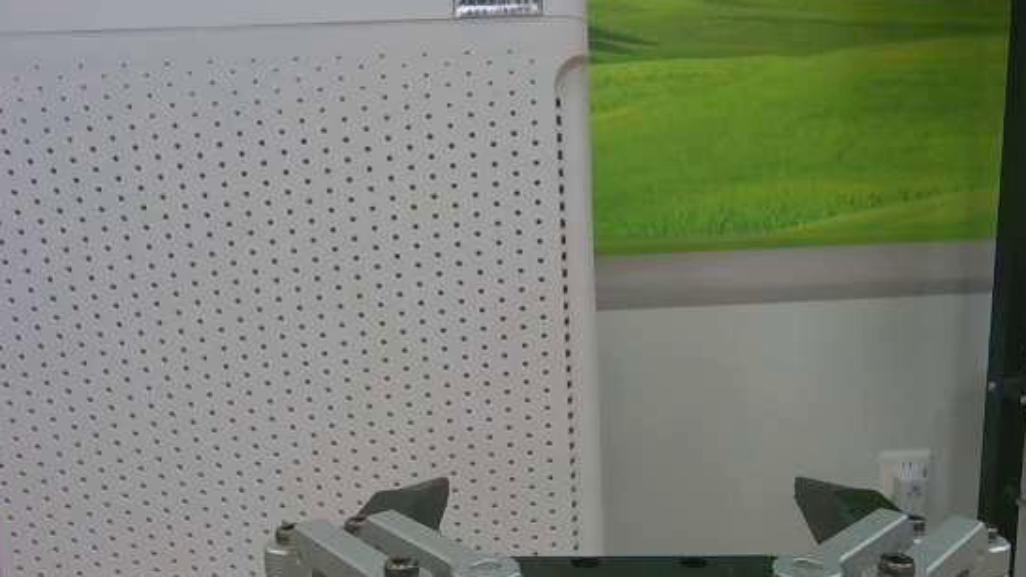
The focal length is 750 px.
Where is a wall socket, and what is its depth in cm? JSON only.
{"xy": [906, 470], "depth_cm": 121.3}
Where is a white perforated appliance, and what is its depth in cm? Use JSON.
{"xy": [288, 200], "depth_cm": 60.6}
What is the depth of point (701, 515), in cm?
123.6
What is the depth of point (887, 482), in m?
1.22
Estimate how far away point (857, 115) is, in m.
1.11
